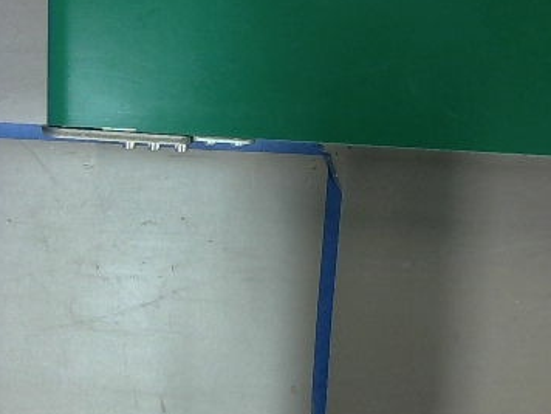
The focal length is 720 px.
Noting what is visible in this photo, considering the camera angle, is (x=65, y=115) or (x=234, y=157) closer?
(x=65, y=115)

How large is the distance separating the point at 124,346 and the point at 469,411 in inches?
9.23

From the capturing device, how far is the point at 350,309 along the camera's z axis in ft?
1.55

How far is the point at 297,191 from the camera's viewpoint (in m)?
0.46

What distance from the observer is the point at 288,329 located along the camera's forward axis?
0.47 m

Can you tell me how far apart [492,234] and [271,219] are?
0.14 metres

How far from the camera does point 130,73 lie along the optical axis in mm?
377

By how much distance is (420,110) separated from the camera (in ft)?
1.25

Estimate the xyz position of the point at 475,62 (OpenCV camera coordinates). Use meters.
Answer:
(0.105, -0.076, 0.377)

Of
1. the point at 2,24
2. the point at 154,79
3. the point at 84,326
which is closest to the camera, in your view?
the point at 154,79

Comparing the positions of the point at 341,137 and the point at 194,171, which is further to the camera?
the point at 194,171

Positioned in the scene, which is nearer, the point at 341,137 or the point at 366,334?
the point at 341,137

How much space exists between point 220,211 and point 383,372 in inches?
6.00

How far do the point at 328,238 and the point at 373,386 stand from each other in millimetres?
106

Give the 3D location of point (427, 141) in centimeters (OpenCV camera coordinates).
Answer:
(8.1, -3.5, 38.3)

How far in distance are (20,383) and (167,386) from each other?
0.322 feet

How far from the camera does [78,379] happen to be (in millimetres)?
480

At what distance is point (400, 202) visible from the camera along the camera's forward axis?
0.46 metres

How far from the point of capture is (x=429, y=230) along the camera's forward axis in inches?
18.21

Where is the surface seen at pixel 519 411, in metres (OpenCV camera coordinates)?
(0.163, 0.137, 0.486)

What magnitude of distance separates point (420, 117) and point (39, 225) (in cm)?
24.9

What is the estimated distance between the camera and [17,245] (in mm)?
462

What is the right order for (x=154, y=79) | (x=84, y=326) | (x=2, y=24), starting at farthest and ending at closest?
(x=84, y=326)
(x=2, y=24)
(x=154, y=79)
